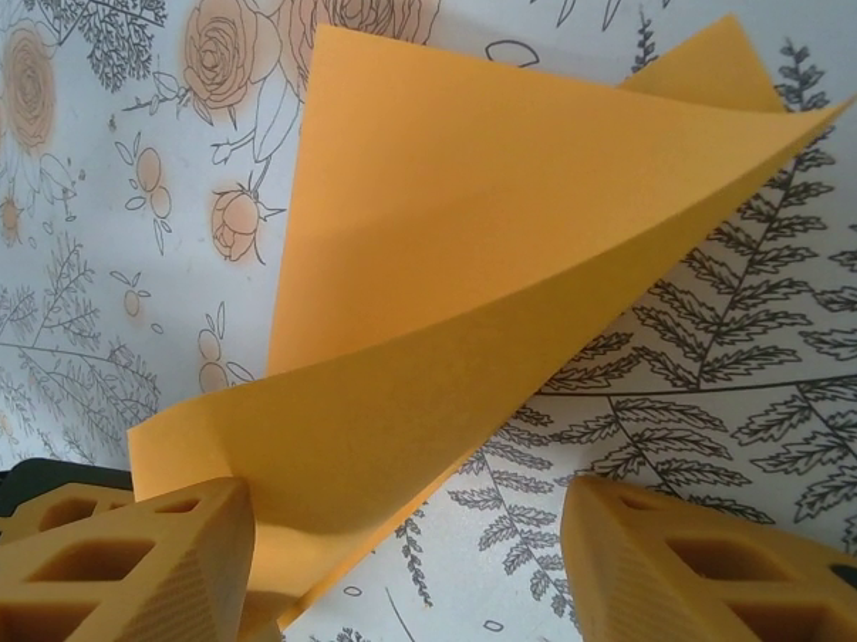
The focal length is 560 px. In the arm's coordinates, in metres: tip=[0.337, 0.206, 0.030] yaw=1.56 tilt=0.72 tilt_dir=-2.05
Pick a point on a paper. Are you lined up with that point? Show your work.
Paper: pixel (464, 222)
Where the gripper would land if lowered vertically: (409, 504)
Gap right in the picture ≈ 0.006 m
Gap up in the picture ≈ 0.046 m
Picture right, in the arm's axes = (cos(yaw), sin(yaw)) = (cos(1.56), sin(1.56)) = (0.011, 1.000)
Picture up, in the arm's axes = (-sin(yaw), cos(yaw)) = (-1.000, 0.011)
Move = gap right · picture right + gap up · picture up = 0.006 · (0.011, 1.000) + 0.046 · (-1.000, 0.011) = (-0.046, 0.007) m
Target = tip + move = (0.337, 0.206) + (-0.046, 0.007) = (0.291, 0.213) m
Length of the move = √((-0.046)² + 0.007²) = 0.047 m
Lined up (within 0.02 m)? 0.047 ≥ 0.02, so no
